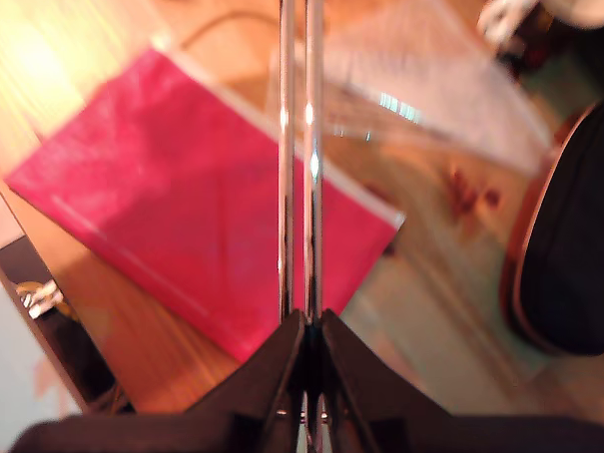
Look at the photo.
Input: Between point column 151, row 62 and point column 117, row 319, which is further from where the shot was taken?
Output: point column 151, row 62
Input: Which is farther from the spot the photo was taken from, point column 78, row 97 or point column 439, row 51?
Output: point column 439, row 51
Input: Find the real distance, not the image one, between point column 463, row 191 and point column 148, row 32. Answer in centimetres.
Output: 30.6 cm
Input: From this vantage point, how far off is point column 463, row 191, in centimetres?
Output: 40.0 cm
